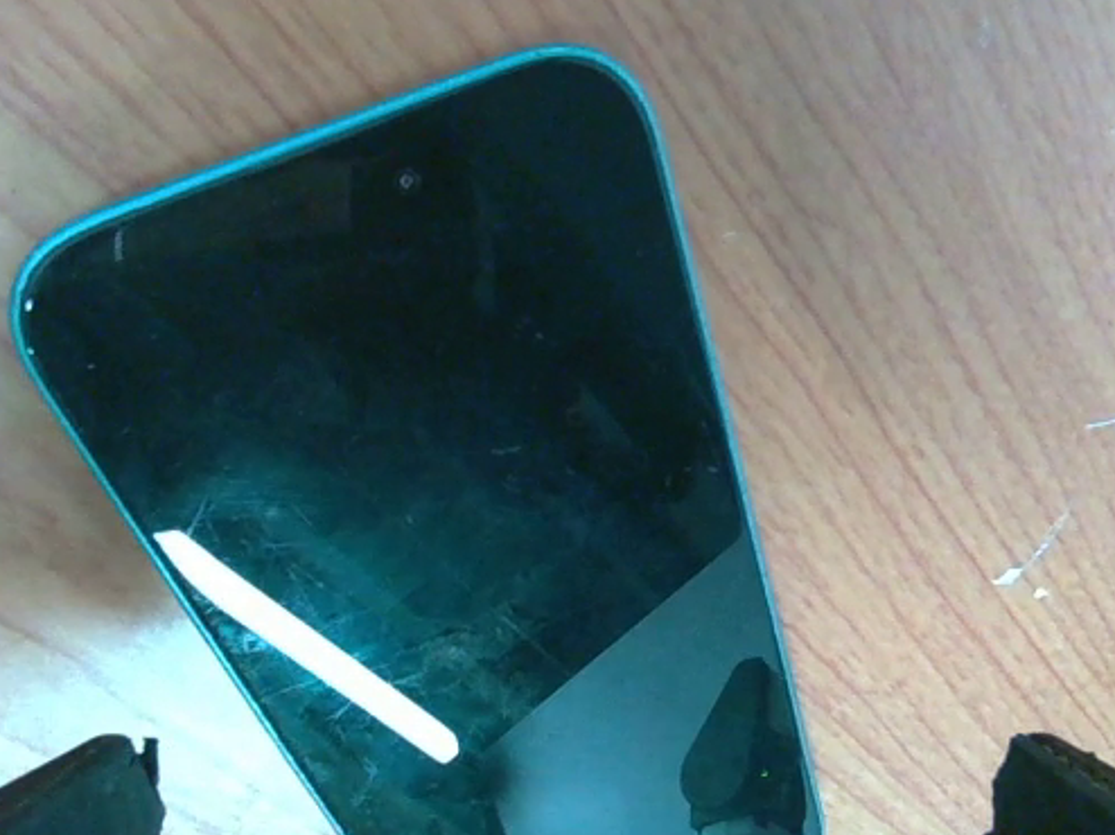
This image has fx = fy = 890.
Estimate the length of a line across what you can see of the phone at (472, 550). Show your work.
Actual size ≈ 7.0 cm
Opposite edges: (216, 648), (735, 452)
Size in the image = √((735 - 216)² + (648 - 452)²) = 555 px
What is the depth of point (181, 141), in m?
0.093
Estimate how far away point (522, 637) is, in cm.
12.1
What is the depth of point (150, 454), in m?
0.095
